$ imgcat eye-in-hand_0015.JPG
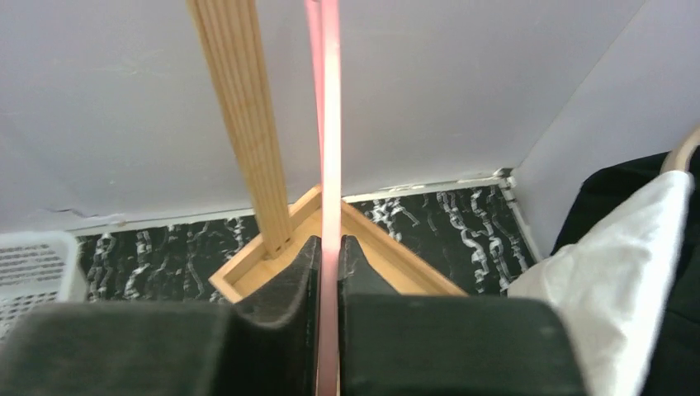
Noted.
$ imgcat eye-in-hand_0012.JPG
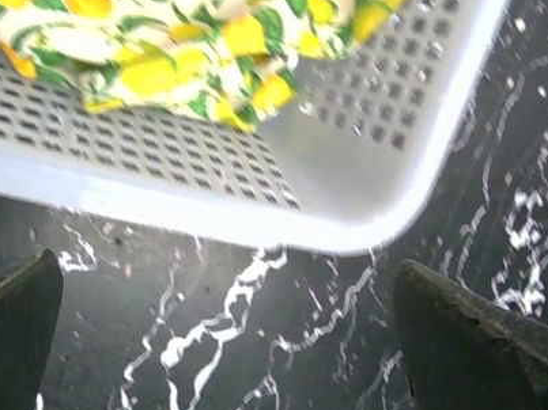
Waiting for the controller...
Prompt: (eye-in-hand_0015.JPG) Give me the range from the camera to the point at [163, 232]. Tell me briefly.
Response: Depth: 609 millimetres.

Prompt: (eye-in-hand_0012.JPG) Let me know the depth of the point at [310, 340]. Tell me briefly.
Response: 395 millimetres or so.

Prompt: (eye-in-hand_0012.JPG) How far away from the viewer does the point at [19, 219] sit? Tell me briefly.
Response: The point at [19, 219] sits about 309 millimetres away.

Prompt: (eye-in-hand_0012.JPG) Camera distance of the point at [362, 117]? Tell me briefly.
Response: I'd say 284 millimetres.

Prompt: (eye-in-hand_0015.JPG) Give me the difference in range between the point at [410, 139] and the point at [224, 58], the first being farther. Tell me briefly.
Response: The gap is 327 millimetres.

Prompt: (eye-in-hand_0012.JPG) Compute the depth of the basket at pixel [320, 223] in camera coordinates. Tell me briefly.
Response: That's 244 millimetres.

